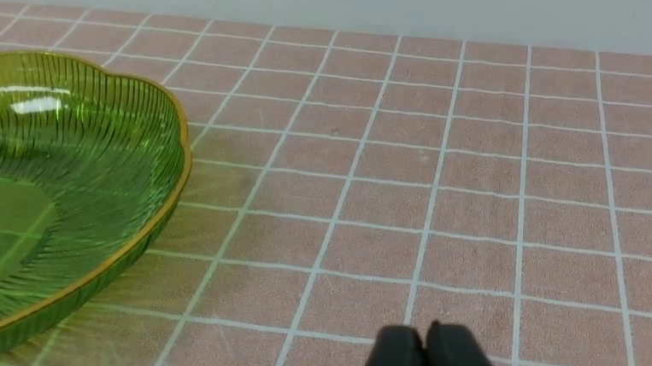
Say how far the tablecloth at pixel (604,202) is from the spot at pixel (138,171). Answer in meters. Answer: I'd say 0.247 m.
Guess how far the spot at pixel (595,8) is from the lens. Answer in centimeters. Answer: I'd say 53.2 cm.
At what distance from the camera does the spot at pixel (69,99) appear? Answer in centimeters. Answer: Approximately 45.2 cm.
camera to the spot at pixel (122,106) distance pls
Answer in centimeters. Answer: It's roughly 44.0 cm from the lens.
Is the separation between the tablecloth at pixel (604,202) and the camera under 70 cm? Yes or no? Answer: yes
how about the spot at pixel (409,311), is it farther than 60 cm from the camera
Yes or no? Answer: no
